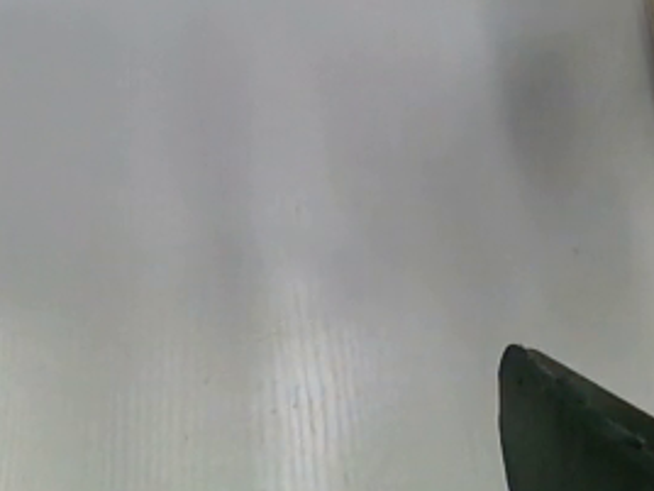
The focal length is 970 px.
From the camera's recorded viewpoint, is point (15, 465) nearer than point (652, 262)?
Yes

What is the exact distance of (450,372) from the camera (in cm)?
38.9

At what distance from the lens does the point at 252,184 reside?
0.414 meters

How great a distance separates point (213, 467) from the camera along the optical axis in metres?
0.363

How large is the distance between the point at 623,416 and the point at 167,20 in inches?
14.54

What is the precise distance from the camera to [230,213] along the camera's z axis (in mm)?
408

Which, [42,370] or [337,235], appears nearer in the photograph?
[42,370]

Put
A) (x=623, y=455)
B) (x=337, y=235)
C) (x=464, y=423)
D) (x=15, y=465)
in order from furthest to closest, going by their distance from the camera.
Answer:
(x=337, y=235), (x=464, y=423), (x=15, y=465), (x=623, y=455)

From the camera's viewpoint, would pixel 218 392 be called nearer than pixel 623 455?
No

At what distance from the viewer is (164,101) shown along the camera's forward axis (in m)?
0.426

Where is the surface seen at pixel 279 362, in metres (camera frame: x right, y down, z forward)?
(-0.019, 0.046, 0.383)

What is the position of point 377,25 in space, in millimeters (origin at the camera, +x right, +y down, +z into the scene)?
(23, -103, 455)

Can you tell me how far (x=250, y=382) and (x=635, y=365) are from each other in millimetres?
156

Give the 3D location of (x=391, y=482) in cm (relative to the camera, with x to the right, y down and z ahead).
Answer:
(2.4, 9.0, 36.8)

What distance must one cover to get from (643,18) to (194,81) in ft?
0.712

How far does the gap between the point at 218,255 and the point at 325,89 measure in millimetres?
95

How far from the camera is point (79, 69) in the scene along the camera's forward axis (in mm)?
429

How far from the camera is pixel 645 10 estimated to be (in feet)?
1.556

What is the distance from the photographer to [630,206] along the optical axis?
42.9 centimetres

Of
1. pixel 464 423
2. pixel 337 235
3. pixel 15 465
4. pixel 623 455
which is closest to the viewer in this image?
pixel 623 455

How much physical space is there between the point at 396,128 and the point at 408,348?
0.335 ft

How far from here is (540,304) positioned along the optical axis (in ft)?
1.331

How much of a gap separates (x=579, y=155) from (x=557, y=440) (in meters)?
0.331
